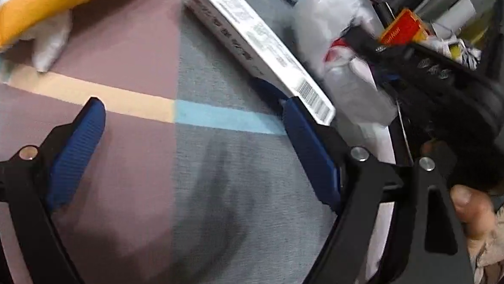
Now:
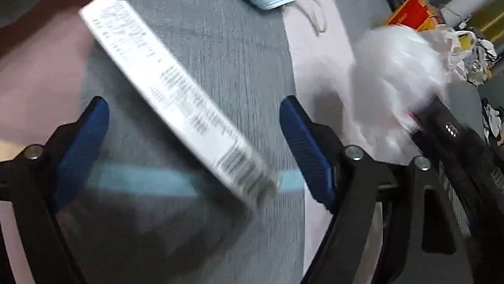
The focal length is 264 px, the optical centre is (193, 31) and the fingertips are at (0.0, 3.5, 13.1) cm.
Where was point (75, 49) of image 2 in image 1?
[168, 16]
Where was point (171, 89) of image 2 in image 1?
[261, 37]
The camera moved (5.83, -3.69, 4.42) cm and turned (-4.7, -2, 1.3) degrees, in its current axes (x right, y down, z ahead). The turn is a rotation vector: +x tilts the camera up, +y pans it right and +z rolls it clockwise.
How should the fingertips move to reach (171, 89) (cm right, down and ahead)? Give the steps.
Match in image 1: (261, 37)
Lens distortion: small
Without the rotation = (261, 37) rotated by (4.7, 2, -1.3) degrees = (271, 14)
Disparity in x = 271 - 171 = 100 px
Pixels from centre = 271 - 193 = 78 px
Depth = (focal length · move right - pixels from centre · move ahead) / disparity = (264 · 5.83 - 78 · 4.42) / 100 = (1539.12 - 344.76) / 100 = 1194.36 / 100 = 11.9 cm
Right of the camera = (x - centre x) · depth / focal length = (171 - 193) · 11.9 / 264 = -1.0 cm
Down from the camera = (y - centre y) · depth / focal length = (89 - 31) · 11.9 / 264 = 2.6 cm
From the fingertips = (right, down, depth) - fingertips = (-1.0, 2.6, 11.9) - (0.0, 3.5, 13.1) = (-1.0, -0.9, -1.2) cm
Between the fingers? yes
